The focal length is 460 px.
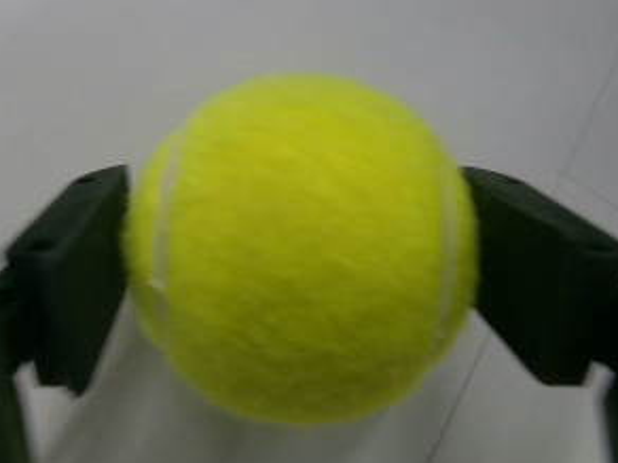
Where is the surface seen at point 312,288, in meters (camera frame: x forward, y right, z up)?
(0.078, 0.000, -0.010)

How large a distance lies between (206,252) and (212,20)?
4.06 inches

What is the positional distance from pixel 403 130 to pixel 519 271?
3.5 centimetres

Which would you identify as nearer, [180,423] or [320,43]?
[180,423]

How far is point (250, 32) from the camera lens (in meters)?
0.152

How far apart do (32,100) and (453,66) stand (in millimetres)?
139

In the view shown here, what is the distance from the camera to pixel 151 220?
79 mm

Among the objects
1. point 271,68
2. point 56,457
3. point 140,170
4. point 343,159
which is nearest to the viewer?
point 343,159

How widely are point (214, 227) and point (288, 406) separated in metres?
0.034

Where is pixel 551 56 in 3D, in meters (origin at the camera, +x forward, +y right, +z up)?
(0.182, 0.090, 0.066)

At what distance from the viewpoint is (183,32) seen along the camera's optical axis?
0.145m

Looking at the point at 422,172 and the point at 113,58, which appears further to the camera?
the point at 113,58

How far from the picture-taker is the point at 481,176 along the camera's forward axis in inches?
4.17

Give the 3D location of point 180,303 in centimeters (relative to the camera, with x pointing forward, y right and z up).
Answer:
(7.5, -2.1, -1.2)

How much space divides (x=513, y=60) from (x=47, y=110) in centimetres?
16.0

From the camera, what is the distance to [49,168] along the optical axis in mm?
118

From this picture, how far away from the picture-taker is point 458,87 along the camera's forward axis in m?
0.165

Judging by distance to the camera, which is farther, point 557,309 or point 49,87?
point 49,87

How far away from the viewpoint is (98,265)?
0.268 feet

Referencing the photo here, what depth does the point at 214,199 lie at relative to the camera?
0.079 m

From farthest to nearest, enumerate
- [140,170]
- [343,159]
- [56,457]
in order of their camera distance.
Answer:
[140,170] > [56,457] > [343,159]

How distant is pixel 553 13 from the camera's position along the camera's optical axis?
0.191m

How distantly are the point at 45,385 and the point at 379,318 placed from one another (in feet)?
0.195
